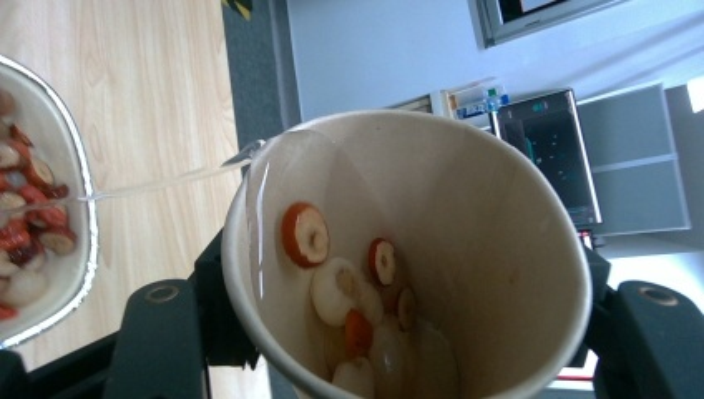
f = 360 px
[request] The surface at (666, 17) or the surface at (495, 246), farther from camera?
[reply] The surface at (666, 17)
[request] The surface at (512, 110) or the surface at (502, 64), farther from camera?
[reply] The surface at (512, 110)
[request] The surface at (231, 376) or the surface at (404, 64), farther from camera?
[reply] The surface at (404, 64)
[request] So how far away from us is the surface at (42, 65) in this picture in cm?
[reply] 30.5 cm
